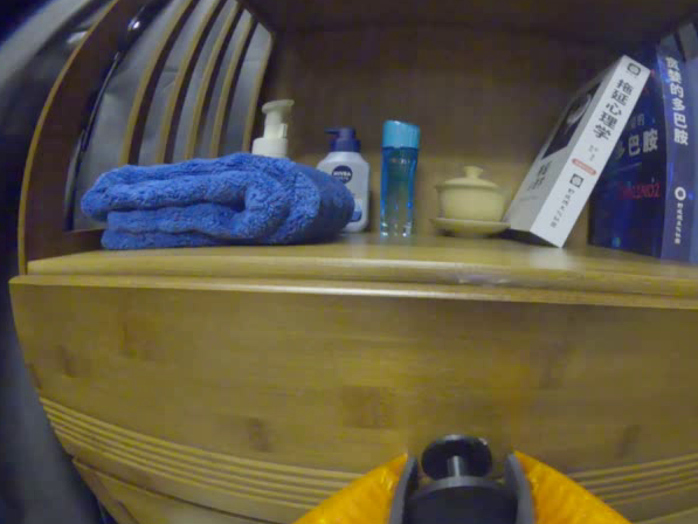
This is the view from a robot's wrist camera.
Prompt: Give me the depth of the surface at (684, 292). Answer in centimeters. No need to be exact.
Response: The camera is 11 cm from the surface at (684, 292).

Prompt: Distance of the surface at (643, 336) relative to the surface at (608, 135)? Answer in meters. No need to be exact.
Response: Roughly 0.25 m in a straight line.

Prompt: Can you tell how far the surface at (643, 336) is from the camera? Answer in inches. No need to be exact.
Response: I'd say 4 in.

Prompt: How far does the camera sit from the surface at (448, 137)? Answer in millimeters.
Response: The depth is 470 mm.

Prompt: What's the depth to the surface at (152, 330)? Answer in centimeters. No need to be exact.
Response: Roughly 15 cm from the viewpoint.

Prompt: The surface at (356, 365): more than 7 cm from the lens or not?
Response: yes

